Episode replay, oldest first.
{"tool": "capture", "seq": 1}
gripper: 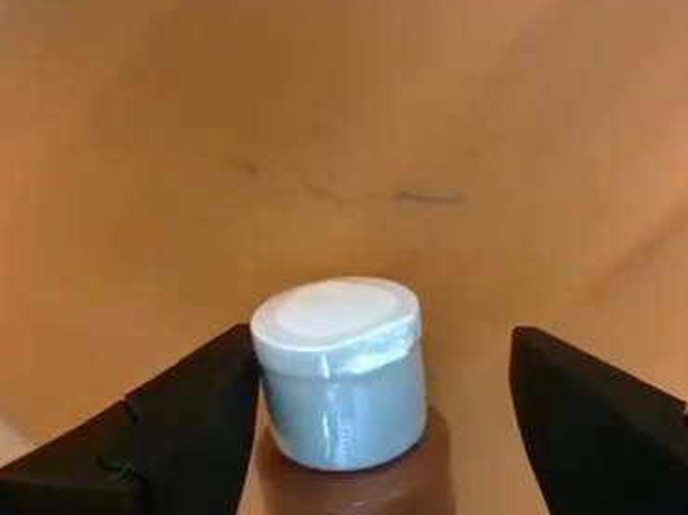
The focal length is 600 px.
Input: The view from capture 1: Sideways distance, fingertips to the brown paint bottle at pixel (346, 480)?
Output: Left by 8 millimetres
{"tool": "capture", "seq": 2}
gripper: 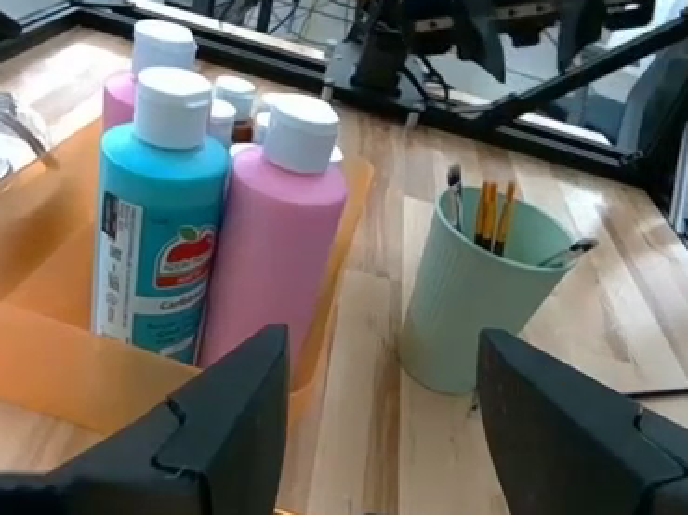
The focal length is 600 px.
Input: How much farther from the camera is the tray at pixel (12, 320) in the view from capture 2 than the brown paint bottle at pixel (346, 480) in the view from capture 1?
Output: 151 millimetres
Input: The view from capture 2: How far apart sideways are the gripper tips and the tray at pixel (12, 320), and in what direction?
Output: Left by 141 millimetres
